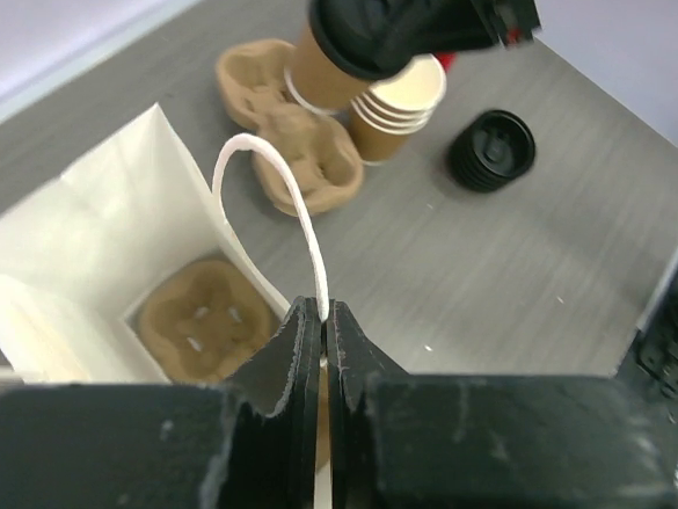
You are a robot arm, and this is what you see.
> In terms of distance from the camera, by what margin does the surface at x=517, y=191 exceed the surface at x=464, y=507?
56.9 cm
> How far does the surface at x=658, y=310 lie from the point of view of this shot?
57.3 cm
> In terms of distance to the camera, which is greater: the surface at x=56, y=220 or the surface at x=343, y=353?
The surface at x=56, y=220
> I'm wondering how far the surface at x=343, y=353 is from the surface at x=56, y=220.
13.6 cm
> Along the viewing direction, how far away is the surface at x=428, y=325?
50.7 cm
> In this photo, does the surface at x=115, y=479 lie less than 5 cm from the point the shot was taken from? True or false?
True
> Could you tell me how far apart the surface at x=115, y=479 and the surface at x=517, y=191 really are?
62.8 cm
